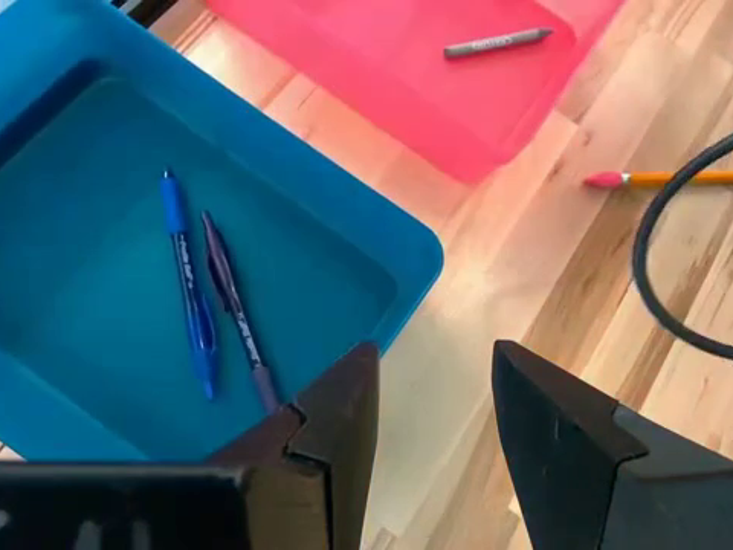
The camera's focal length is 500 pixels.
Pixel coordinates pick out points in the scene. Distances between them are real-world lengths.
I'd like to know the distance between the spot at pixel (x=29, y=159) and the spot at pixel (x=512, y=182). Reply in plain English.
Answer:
The vector from the spot at pixel (x=29, y=159) to the spot at pixel (x=512, y=182) has a length of 303 millimetres.
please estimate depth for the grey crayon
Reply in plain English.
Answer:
The estimated depth of the grey crayon from the camera is 355 millimetres.
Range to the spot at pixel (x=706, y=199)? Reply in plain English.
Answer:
Along the camera's viewing axis, the spot at pixel (x=706, y=199) is 346 millimetres out.
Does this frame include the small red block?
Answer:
no
